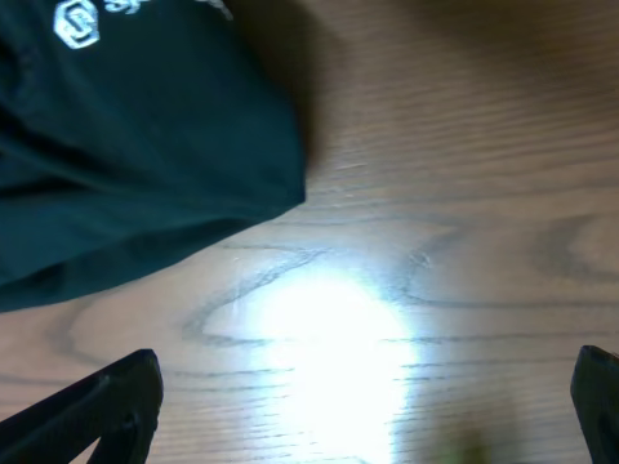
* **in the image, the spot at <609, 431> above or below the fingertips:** Below.
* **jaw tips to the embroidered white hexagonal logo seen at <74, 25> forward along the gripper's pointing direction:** 0.140 metres.
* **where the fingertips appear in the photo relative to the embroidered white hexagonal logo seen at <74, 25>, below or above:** Below.
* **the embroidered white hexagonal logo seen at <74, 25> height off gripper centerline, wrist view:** Up 0.078 metres.
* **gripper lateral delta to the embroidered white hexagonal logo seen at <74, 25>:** Left 0.134 metres.
